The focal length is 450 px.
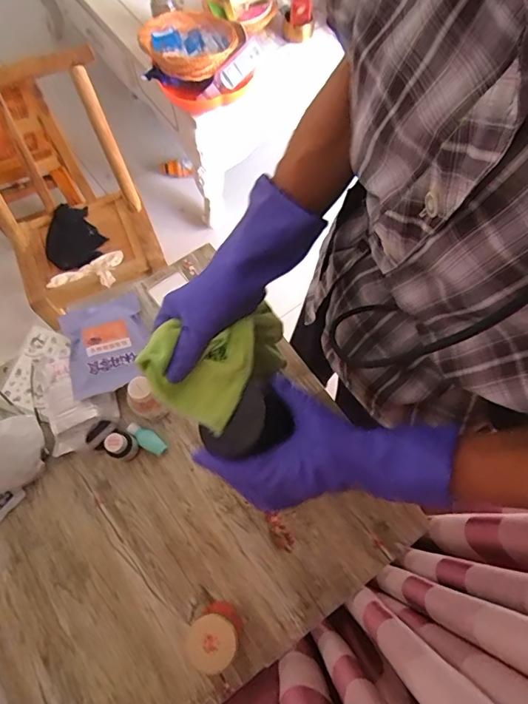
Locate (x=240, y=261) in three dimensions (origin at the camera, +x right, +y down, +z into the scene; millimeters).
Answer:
(-22, -87, 438)

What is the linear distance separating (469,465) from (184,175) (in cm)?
160.1

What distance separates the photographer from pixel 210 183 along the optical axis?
1.429 m

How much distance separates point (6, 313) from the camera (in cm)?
173.4

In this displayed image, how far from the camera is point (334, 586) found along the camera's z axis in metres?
0.755

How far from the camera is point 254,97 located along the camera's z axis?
130.7 centimetres

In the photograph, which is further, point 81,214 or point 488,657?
point 81,214

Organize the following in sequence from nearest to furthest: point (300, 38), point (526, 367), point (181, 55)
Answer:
point (526, 367)
point (181, 55)
point (300, 38)

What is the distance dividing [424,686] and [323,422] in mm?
264

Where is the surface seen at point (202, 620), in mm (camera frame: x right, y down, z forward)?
(-87, 378, 639)

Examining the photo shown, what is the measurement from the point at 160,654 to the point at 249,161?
1.340m

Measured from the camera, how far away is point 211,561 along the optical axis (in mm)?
763

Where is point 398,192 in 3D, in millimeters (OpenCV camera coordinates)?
(87, -103, 294)

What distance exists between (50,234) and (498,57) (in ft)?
4.365

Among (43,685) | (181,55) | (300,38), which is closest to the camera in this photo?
(43,685)

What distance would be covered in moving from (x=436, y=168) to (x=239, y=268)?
21.9 centimetres

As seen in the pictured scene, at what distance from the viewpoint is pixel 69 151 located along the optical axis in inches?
49.19

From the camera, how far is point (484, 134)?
22.0cm

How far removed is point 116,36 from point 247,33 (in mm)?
549

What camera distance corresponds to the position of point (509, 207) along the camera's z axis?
23.5cm

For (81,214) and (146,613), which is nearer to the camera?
(146,613)

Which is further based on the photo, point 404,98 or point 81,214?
point 81,214

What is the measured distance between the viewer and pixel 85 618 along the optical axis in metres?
0.732
